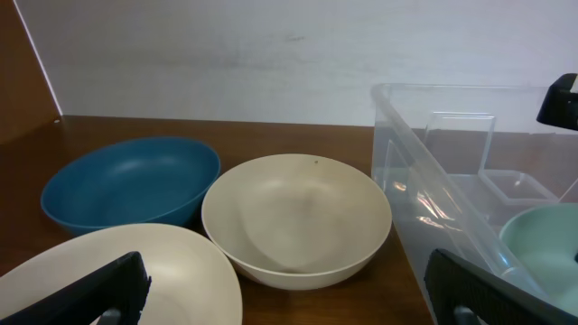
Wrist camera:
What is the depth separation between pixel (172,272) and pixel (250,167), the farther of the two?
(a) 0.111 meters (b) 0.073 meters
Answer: (a)
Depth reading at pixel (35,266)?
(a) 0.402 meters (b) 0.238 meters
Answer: (b)
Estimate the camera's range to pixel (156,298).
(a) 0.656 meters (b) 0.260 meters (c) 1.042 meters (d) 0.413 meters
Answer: (b)
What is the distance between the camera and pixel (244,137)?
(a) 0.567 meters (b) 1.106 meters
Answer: (a)
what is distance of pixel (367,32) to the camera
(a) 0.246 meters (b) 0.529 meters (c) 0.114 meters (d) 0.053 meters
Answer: (b)
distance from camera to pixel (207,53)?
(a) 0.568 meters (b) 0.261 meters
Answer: (a)
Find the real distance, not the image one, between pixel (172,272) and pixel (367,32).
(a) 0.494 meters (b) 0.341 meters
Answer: (a)
